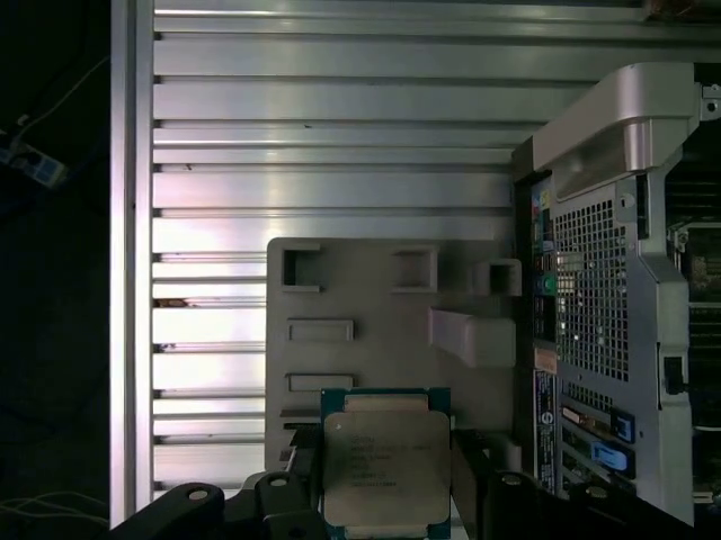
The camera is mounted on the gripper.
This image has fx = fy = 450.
Relative to the camera, the grey plastic tray located at 371,294 sits at a depth of 38.9 centimeters.
Of the surface at 10,155 and the cpu located at 388,457, the shallower in depth is the cpu located at 388,457.
Depth comparison of the surface at 58,82 and the surface at 446,383: the farther is the surface at 58,82.
Measured from the camera, the surface at 435,356 is 39.0 centimeters away.
The surface at 78,278 is at a depth of 118.3 centimeters.
The surface at 432,342 is at a depth of 39.0 centimeters.
